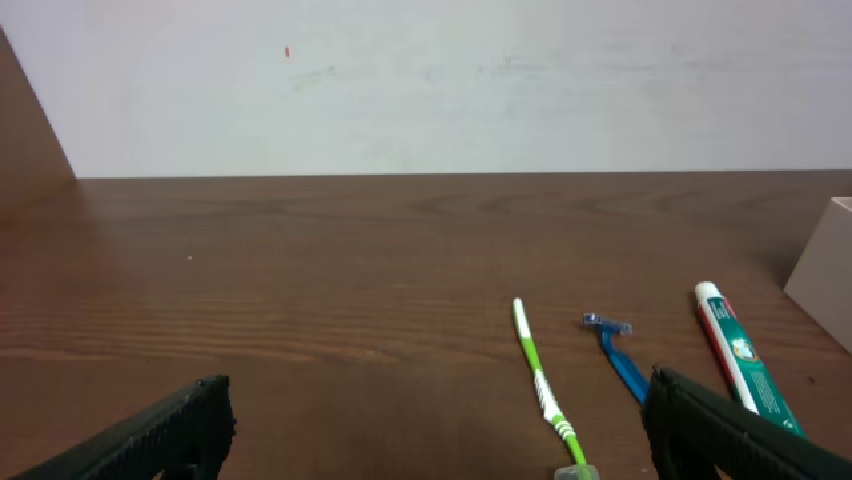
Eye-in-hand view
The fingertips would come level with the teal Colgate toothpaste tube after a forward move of 0.13 m.
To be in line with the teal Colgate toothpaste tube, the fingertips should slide 0.21 m right.
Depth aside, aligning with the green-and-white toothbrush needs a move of 0.08 m right and 0.14 m down.
